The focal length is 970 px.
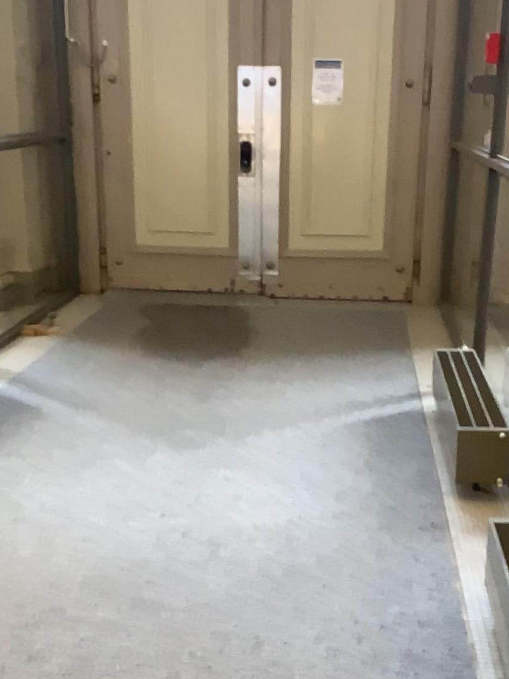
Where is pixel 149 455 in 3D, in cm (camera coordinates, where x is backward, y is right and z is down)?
(-399, -43, 48)

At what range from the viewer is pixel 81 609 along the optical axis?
2.79 meters

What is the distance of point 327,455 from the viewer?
13.1 feet

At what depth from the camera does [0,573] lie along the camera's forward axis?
3011mm

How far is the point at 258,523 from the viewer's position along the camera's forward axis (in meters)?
3.37

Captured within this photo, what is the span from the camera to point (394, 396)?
475cm

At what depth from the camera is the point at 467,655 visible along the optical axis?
2554mm

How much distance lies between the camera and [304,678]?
2.46 meters

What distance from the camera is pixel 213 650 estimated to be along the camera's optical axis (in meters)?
2.58

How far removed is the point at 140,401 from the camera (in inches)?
183

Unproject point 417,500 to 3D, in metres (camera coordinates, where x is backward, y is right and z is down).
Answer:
(-3.57, 0.61, 0.60)
